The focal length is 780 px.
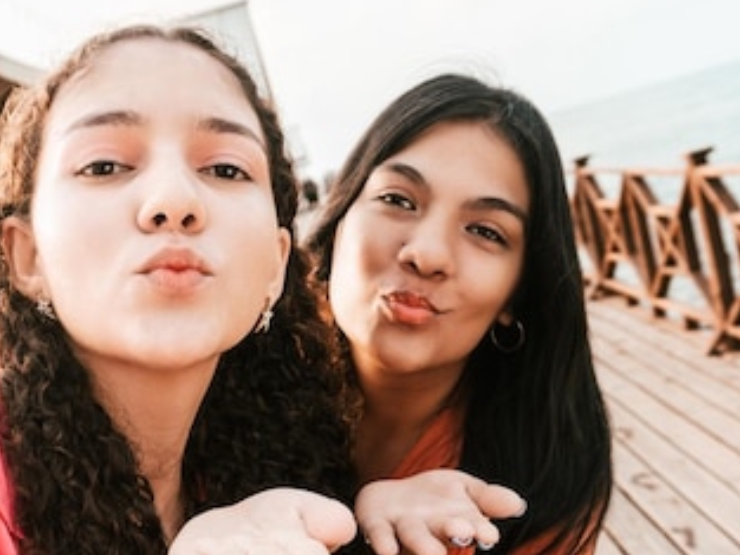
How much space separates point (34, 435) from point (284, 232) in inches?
27.4

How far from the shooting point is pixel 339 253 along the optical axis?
204 cm

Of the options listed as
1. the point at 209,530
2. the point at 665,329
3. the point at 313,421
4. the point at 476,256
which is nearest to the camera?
the point at 209,530

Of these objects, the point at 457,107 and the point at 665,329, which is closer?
the point at 457,107

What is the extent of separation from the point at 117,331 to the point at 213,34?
27.1 inches

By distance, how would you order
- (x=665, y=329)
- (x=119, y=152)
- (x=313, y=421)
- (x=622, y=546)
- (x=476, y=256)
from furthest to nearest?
(x=665, y=329), (x=622, y=546), (x=476, y=256), (x=313, y=421), (x=119, y=152)

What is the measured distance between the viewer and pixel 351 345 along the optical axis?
2.00 metres

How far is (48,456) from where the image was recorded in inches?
39.0

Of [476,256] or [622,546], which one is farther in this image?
[622,546]

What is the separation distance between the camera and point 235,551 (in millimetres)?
908

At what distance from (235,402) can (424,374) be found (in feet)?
2.12

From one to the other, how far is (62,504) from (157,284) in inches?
12.6

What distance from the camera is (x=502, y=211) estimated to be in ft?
6.32

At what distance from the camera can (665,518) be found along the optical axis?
3.86 m

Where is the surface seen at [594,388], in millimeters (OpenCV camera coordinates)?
(553, 283, 2016)

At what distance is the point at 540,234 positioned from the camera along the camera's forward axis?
78.8 inches

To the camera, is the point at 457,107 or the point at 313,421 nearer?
the point at 313,421

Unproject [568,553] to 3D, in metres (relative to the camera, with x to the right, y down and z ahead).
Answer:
(0.42, 0.59, 1.68)

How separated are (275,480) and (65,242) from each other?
1.90 ft

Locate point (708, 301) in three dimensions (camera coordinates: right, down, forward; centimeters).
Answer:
(264, 21, 656)

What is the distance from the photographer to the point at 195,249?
1.07m

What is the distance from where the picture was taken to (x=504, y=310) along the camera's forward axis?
207 centimetres

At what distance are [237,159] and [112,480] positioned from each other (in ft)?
1.73
